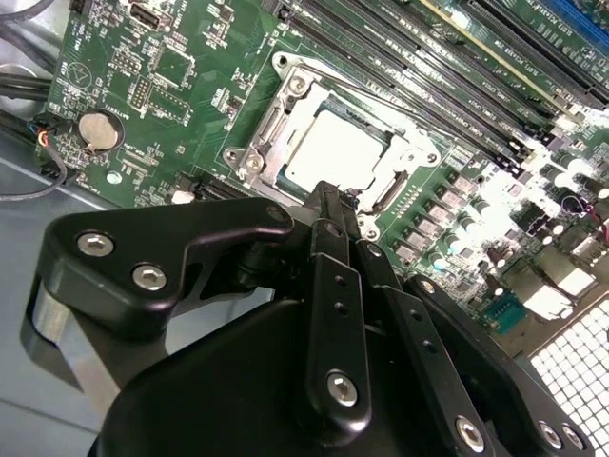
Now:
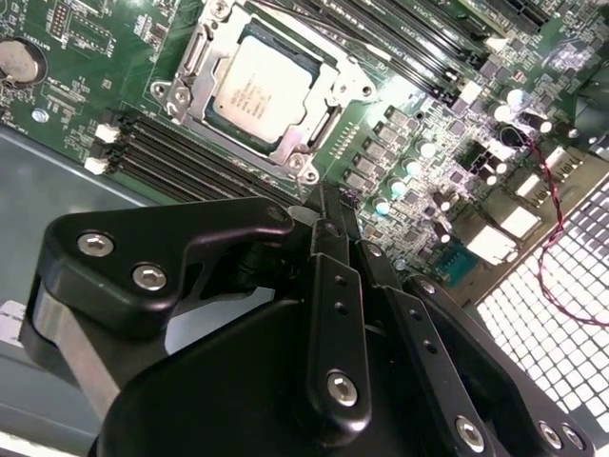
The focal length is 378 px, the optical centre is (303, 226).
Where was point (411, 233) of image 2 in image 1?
[463, 284]
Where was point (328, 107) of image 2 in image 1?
[395, 173]
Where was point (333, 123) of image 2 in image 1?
[400, 188]
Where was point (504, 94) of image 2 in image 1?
[564, 162]
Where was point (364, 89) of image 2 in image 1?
[429, 156]
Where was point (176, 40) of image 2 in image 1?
[251, 111]
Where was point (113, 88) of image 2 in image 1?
[186, 153]
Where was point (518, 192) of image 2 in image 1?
[572, 251]
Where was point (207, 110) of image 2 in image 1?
[279, 176]
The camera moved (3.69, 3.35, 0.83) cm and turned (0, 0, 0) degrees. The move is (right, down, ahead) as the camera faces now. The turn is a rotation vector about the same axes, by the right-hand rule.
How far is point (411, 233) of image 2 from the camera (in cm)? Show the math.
Same point in image 1: (463, 284)
Lens distortion: small
With the camera's turn undone = (463, 284) rotated by (0, 0, 0) degrees = (463, 284)
Shift in x = 463 - 411 = 52 px
Pixels from centre = 463 - 303 = 160 px
Depth = (focal length · move right - pixels from centre · move ahead) / shift = (378 · 3.69 - 160 · 0.83) / 52 = (1394.82 - 132.8) / 52 = 1262.02 / 52 = 24.3 cm
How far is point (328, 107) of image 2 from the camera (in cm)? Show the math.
Same point in image 1: (395, 173)
Lens distortion: small
With the camera's turn undone = (395, 173) rotated by (0, 0, 0) degrees = (395, 173)
Shift in x = 395 - 328 = 67 px
Pixels from centre = 395 - 303 = 92 px
Depth = (focal length · move right - pixels from centre · move ahead) / shift = (378 · 3.69 - 92 · 0.83) / 67 = (1394.82 - 76.36) / 67 = 1318.46 / 67 = 19.7 cm
